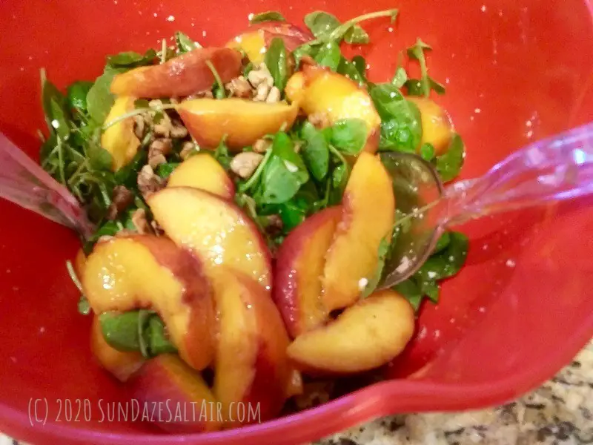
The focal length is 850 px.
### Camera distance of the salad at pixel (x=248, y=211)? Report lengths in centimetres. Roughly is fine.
37cm

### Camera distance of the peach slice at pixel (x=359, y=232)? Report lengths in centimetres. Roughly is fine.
35cm

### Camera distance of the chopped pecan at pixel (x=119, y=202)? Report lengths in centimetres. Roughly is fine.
39cm

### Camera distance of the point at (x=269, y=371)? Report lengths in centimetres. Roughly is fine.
32cm

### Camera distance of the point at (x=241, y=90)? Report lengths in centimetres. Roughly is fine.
40cm

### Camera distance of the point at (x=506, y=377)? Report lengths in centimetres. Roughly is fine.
28cm

